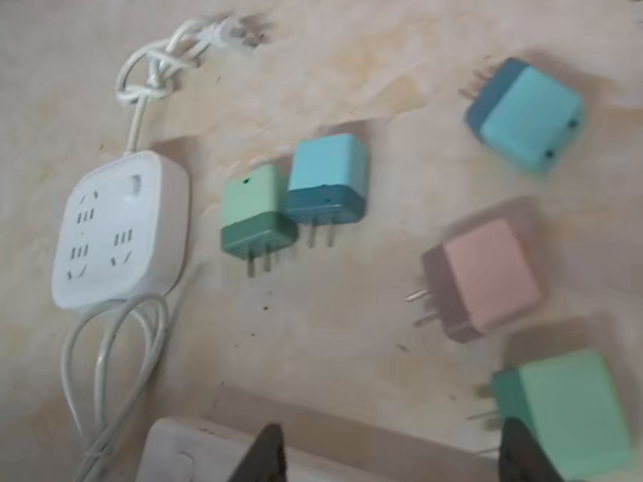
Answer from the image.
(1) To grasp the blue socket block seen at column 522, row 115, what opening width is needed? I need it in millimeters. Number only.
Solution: 49
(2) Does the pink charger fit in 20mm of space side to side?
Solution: no
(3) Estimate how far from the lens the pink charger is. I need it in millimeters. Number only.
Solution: 214
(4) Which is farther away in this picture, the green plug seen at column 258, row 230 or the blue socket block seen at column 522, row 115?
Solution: green plug
